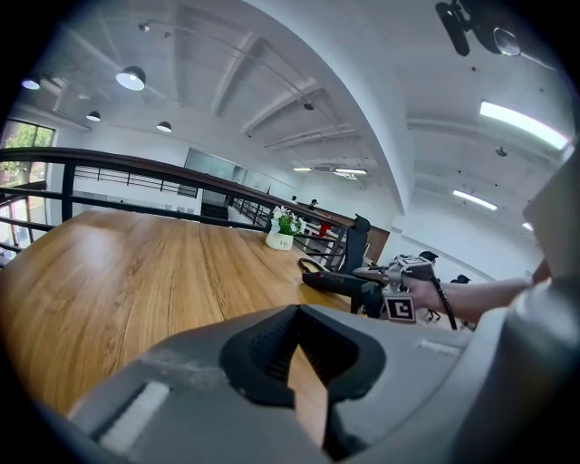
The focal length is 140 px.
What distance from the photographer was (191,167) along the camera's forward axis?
4.366 m

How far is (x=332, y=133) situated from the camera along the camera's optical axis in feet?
9.853

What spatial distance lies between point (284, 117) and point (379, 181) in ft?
12.319

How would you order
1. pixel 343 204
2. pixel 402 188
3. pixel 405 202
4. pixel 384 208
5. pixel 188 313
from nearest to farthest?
pixel 188 313, pixel 402 188, pixel 405 202, pixel 384 208, pixel 343 204

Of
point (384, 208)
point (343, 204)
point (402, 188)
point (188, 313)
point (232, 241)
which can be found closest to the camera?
point (188, 313)

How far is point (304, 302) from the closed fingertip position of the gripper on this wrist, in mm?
247

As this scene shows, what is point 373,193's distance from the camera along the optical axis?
438.5cm

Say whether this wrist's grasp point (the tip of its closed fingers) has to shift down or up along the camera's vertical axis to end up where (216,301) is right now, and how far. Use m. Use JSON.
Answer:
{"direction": "down", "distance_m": 0.075}

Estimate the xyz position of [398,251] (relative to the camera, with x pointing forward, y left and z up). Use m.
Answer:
(3.794, -3.450, -0.562)

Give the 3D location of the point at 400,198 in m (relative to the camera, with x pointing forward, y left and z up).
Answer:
(2.564, -2.425, 0.816)

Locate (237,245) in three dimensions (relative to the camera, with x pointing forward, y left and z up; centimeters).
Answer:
(51.4, 21.2, -4.3)

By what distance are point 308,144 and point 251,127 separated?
2096 millimetres

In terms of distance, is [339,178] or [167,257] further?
[339,178]

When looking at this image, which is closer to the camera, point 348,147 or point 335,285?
point 335,285

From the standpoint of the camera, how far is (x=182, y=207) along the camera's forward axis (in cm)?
369.5

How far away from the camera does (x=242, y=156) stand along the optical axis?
16.236 ft

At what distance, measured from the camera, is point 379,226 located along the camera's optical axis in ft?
13.899

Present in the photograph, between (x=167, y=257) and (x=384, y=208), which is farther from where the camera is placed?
(x=384, y=208)

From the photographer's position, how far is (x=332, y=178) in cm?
533.3

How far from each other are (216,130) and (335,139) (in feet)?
14.124

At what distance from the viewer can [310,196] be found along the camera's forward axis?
5.836 m

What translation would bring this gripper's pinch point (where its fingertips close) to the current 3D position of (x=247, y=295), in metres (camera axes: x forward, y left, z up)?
(0.167, 0.105, -0.082)

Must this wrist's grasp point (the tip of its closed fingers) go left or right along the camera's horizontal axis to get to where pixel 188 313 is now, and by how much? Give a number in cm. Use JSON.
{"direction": "left", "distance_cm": 17.8}

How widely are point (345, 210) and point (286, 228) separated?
491.2 centimetres

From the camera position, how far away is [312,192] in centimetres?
580.8

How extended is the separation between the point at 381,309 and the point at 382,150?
2.001 metres

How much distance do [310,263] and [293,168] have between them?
19.507ft
